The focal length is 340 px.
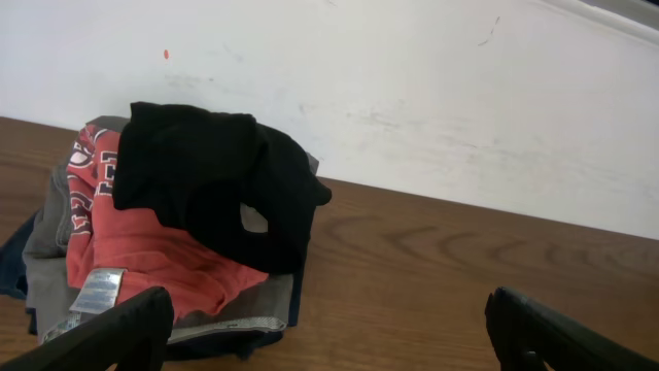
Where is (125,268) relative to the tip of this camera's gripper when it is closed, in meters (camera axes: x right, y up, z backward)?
(-0.173, -0.036, -0.183)

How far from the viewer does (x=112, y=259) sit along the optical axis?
0.279 meters

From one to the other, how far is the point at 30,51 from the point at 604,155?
2.750 feet

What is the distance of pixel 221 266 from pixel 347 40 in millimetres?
287

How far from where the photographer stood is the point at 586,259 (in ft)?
2.159

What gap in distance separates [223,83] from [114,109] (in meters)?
0.169

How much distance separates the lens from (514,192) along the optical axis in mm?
621

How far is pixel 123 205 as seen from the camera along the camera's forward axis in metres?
0.297

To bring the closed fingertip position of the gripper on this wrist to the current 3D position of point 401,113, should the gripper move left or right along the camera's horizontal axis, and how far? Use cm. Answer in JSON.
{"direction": "right", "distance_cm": 9.9}

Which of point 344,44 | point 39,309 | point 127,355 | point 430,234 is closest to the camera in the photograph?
point 127,355

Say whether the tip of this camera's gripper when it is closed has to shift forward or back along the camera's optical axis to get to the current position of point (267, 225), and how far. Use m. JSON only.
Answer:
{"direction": "forward", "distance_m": 0.230}

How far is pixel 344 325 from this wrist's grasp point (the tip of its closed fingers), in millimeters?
377

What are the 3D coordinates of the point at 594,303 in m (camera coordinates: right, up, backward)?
(0.472, -0.211, -0.594)

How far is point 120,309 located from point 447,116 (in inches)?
18.76

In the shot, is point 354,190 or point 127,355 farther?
point 354,190

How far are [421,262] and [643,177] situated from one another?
44.5 centimetres

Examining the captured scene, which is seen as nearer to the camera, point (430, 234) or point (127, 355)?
point (127, 355)

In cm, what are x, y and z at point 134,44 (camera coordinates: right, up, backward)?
(-23.5, 16.7, -39.3)

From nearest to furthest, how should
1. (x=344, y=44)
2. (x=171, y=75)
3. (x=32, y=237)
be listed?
1. (x=32, y=237)
2. (x=344, y=44)
3. (x=171, y=75)

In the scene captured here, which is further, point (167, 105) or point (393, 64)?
point (393, 64)

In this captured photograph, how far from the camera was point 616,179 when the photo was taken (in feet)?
1.964

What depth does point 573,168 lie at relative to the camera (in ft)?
1.879

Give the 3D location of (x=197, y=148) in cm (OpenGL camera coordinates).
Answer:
(-11.1, 3.0, -27.5)

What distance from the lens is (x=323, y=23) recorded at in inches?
14.82

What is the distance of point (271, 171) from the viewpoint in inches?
12.52

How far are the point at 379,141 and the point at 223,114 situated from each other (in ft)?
0.851

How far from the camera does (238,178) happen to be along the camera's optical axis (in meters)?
0.293
